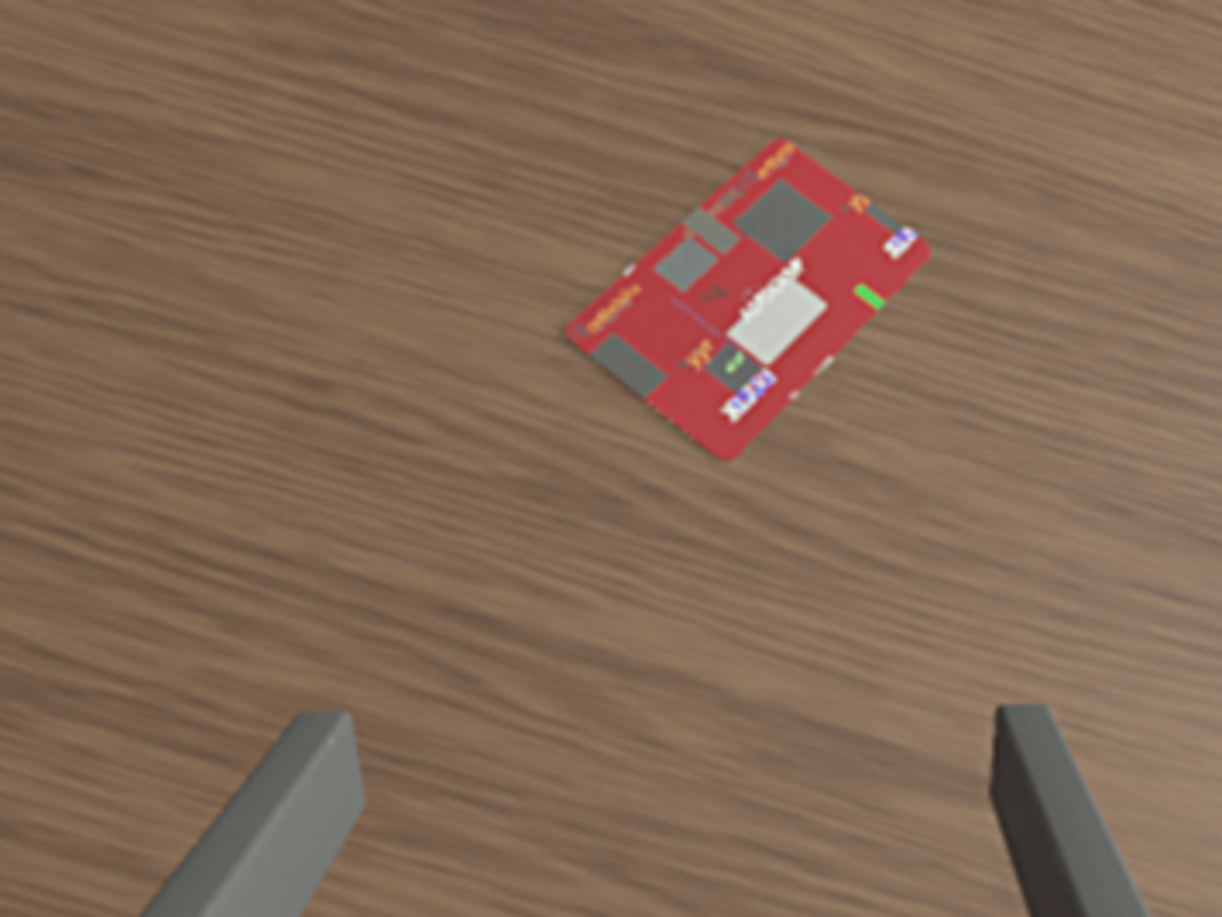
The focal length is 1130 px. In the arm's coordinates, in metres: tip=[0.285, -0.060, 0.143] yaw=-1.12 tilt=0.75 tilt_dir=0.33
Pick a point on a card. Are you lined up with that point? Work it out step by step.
Card: at (750, 297)
Going straight down, the gripper lands at: (656, 879)
Error right in the image ≈ 0.020 m
Error up in the image ≈ 0.145 m
Image right, in the arm's axes = (cos(yaw), sin(yaw)) = (cos(-1.12), sin(-1.12)) = (0.436, -0.900)
Image up, in the arm's axes = (-sin(yaw), cos(yaw)) = (0.900, 0.436)
Move = error right * image right + error up * image up = 0.020 * (0.436, -0.900) + 0.145 * (0.900, 0.436) = (0.139, 0.045) m
New position = tip + move = (0.285, -0.060) + (0.139, 0.045) = (0.424, -0.015) m
Length of the move = sqrt(0.139^2 + 0.045^2) = 0.146 m
Lined up (within 0.02 m)? 0.146 >= 0.02, so no
